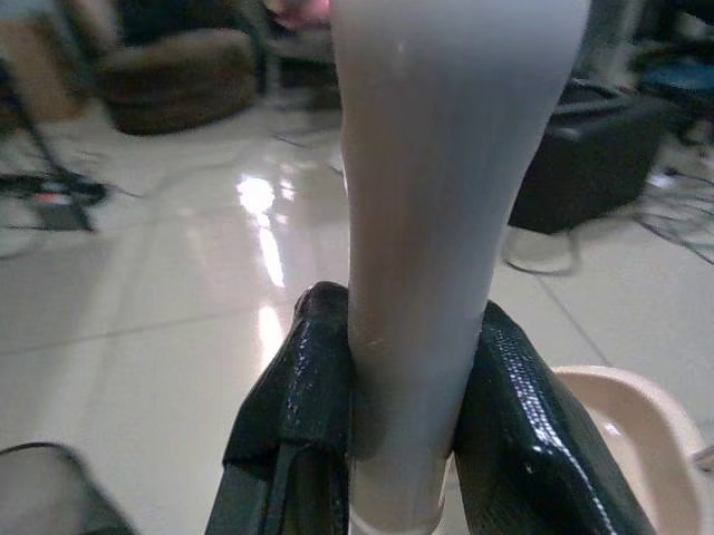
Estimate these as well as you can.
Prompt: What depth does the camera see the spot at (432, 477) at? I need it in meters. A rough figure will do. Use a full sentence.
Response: The distance from the camera to the spot at (432, 477) is 0.08 m.

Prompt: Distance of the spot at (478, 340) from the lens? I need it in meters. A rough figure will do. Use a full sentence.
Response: Seen from the camera, the spot at (478, 340) lies at a depth of 0.07 m.

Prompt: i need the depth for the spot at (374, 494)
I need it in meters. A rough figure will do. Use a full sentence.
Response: The spot at (374, 494) sits 0.09 m from the camera.

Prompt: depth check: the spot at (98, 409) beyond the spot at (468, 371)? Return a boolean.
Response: True

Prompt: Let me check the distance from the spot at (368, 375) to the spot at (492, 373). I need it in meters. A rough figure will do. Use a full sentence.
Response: As the crow flies, the spot at (368, 375) to the spot at (492, 373) is 0.02 m.

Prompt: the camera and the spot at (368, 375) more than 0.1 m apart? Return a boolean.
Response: False

